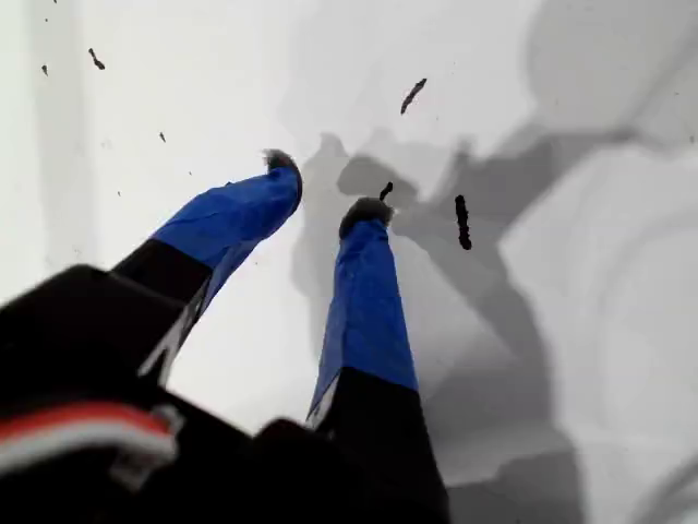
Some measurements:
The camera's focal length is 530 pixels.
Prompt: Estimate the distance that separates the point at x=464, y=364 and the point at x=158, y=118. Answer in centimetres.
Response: It's about 15.2 cm.

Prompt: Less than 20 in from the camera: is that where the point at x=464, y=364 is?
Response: yep

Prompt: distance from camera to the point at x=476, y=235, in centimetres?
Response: The depth is 16.6 cm.

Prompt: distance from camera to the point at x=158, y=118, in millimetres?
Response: That's 216 mm.

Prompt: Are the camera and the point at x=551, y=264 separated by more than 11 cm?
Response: yep

